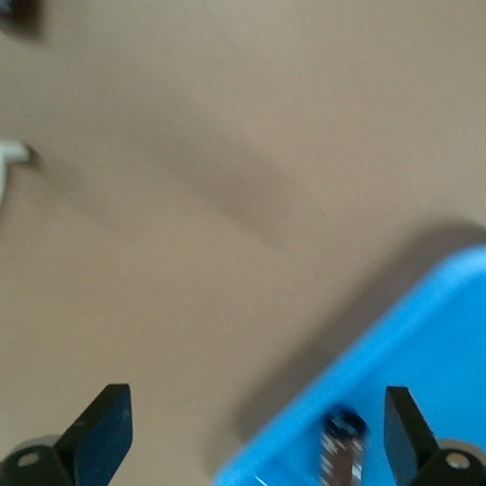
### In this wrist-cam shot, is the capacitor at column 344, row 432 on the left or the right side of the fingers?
right

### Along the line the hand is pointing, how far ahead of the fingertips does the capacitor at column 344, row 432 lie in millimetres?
118 mm

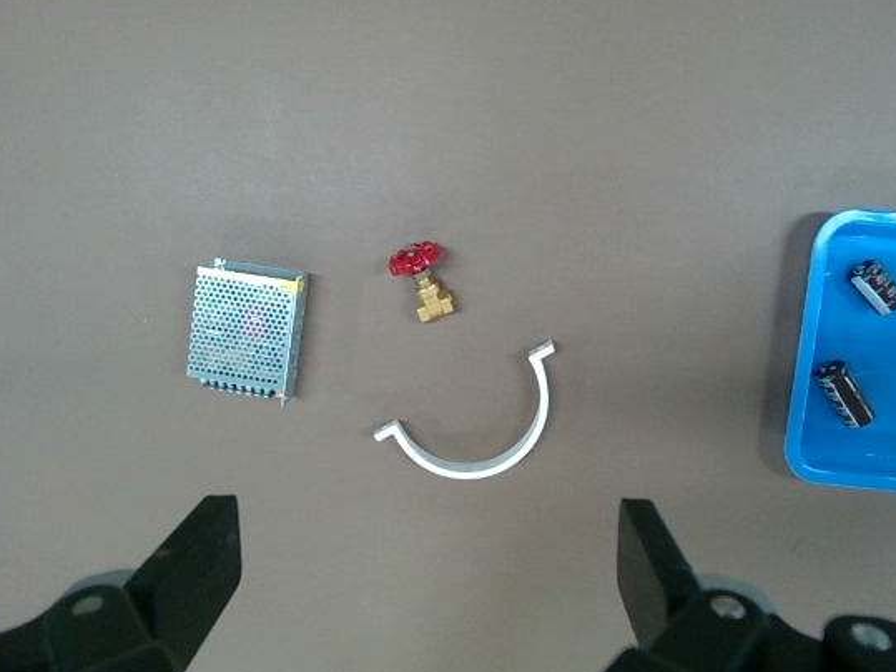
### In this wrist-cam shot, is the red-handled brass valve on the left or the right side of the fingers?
left

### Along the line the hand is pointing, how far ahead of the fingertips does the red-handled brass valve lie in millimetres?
444 mm

